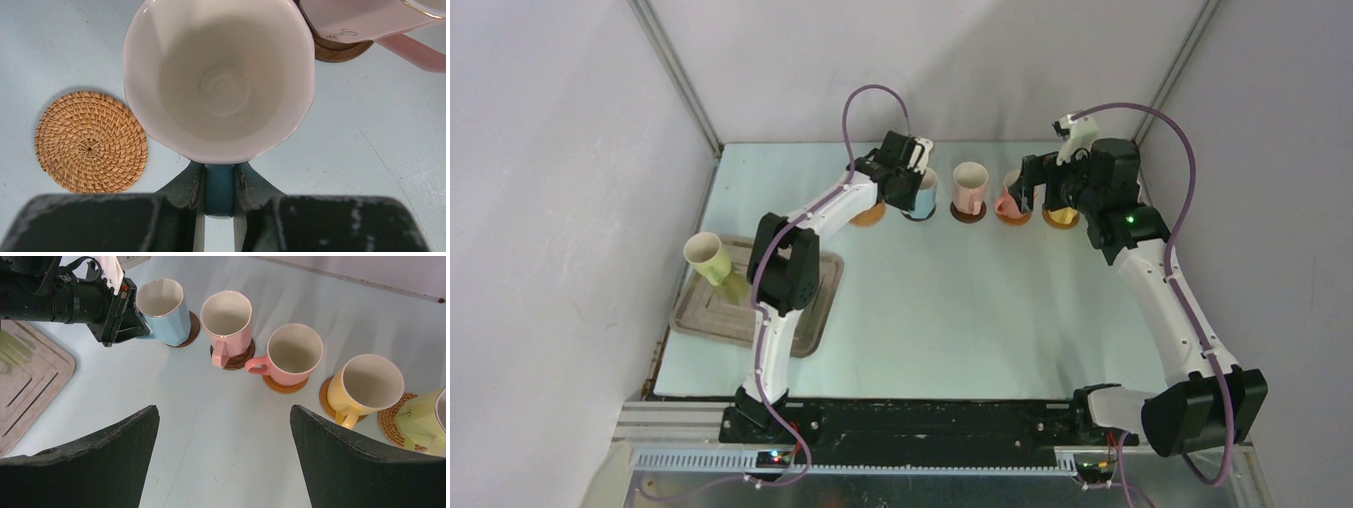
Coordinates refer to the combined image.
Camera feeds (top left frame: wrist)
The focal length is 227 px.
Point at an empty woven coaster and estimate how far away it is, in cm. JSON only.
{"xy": [90, 142], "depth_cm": 21.9}
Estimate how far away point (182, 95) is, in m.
0.12
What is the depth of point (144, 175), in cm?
23.1
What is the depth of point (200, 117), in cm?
12.5
